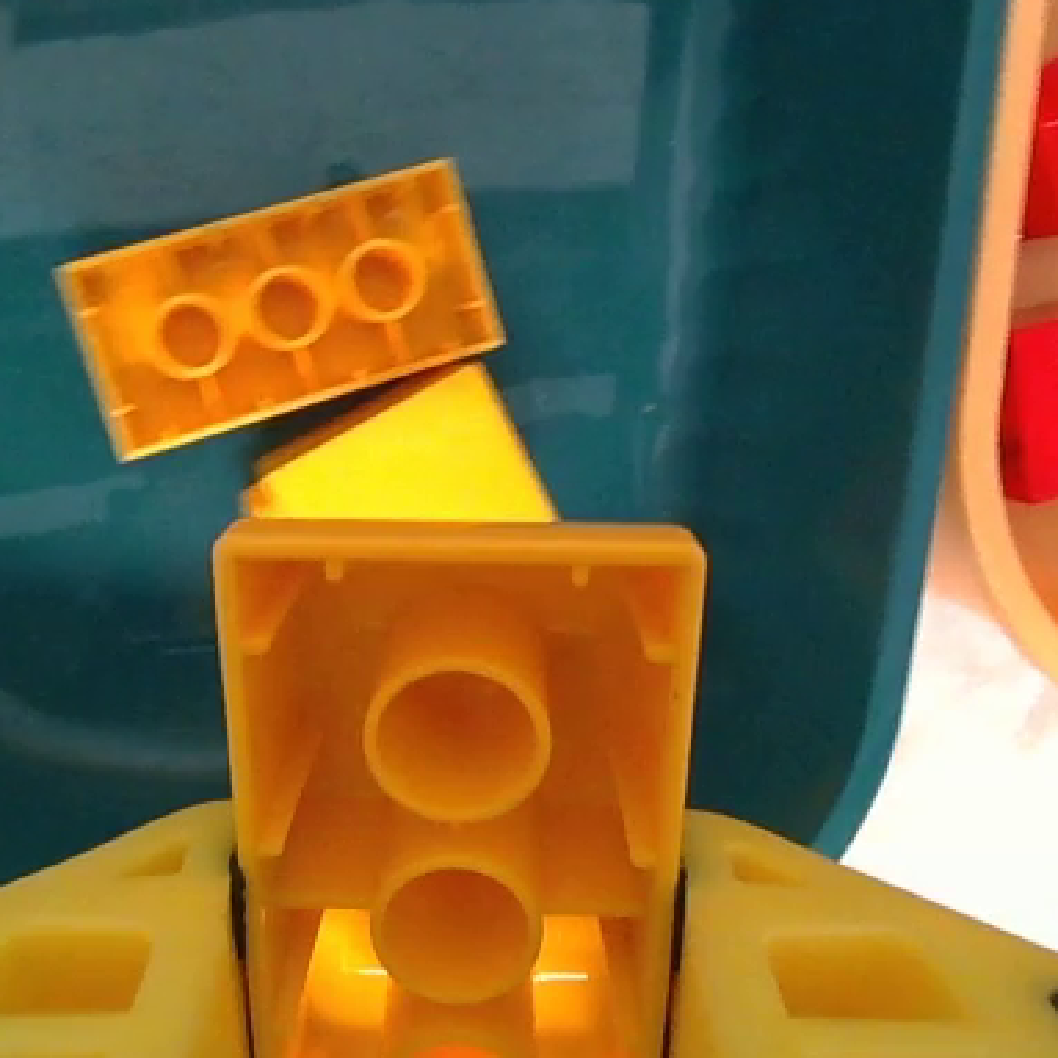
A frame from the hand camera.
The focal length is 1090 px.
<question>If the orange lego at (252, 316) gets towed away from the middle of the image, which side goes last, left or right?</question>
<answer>right</answer>
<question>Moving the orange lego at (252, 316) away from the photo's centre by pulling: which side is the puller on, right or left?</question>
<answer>left</answer>
